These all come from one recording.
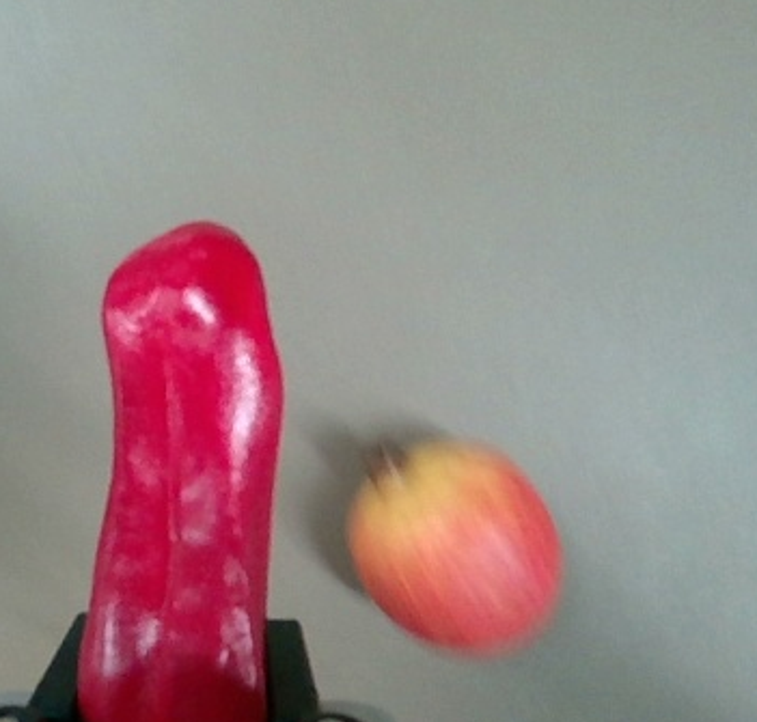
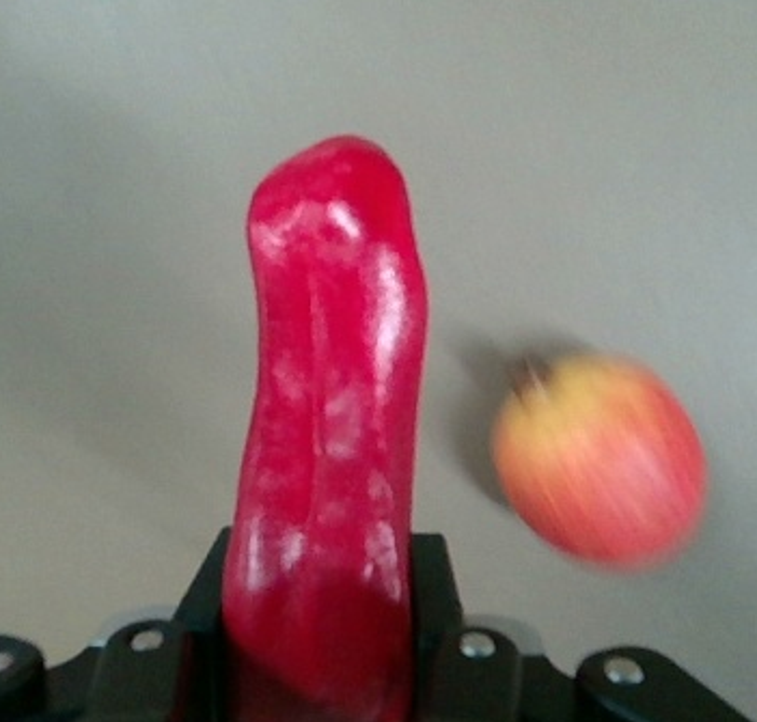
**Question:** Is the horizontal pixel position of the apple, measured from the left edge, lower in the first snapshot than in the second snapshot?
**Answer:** yes

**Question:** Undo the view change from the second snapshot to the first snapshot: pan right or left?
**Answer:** left

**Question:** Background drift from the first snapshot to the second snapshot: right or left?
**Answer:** right

